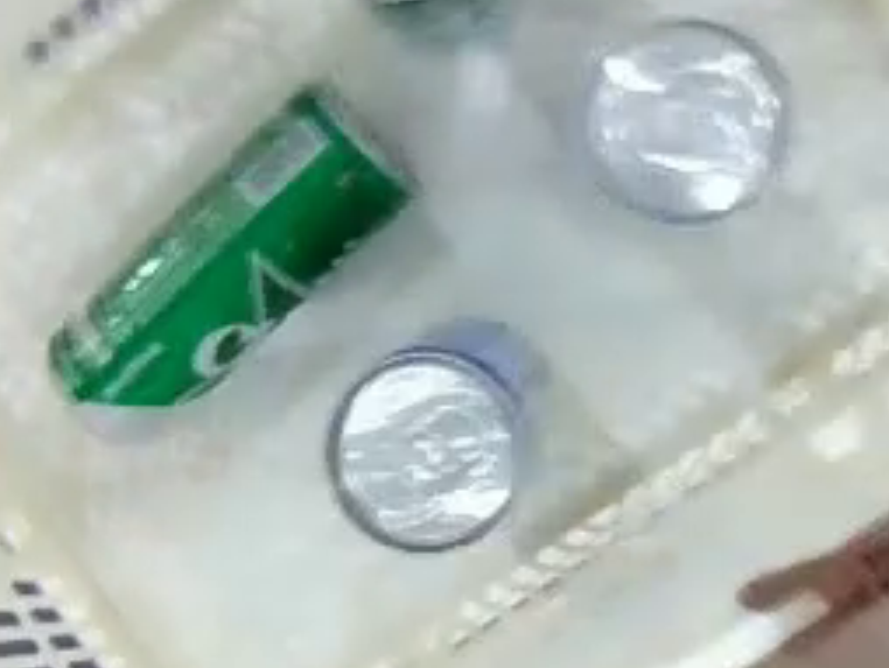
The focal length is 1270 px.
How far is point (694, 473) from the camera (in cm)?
41.4
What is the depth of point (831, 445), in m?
0.325
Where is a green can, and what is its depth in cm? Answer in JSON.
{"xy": [232, 253], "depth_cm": 39.0}
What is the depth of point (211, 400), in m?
0.453
